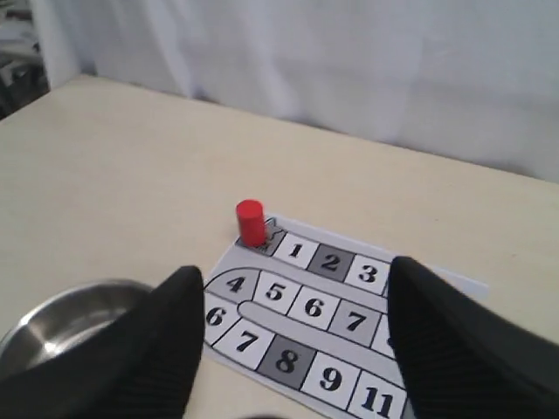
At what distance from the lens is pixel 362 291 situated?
496mm

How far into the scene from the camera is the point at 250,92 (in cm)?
76.7

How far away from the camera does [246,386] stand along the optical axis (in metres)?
0.419

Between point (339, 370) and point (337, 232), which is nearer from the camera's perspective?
point (339, 370)

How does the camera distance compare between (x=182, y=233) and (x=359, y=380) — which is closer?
(x=359, y=380)

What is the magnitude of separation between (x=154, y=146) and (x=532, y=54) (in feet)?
1.844

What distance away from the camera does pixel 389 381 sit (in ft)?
1.372

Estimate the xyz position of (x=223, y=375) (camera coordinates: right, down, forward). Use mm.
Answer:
(-55, 182, 428)

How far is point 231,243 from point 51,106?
1.719ft

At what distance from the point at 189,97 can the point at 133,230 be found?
0.357 metres

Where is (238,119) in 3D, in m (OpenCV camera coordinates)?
(-0.074, -0.133, 0.783)

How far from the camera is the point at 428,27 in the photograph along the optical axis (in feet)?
1.839

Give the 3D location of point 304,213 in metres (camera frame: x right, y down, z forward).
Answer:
(0.036, 0.030, 0.593)

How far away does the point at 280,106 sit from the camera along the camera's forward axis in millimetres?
756

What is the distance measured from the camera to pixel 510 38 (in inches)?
20.73

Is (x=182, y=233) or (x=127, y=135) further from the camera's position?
(x=127, y=135)

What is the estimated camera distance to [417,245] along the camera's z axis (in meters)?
0.542

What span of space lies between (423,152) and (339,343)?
365mm

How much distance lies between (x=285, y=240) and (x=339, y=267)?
79 mm

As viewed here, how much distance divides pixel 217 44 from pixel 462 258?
20.07 inches

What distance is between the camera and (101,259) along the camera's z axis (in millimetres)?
544

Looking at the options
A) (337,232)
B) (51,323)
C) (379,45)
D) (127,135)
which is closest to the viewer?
(51,323)

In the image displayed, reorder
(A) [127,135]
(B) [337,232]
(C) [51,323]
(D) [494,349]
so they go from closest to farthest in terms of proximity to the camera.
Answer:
(D) [494,349] → (C) [51,323] → (B) [337,232] → (A) [127,135]
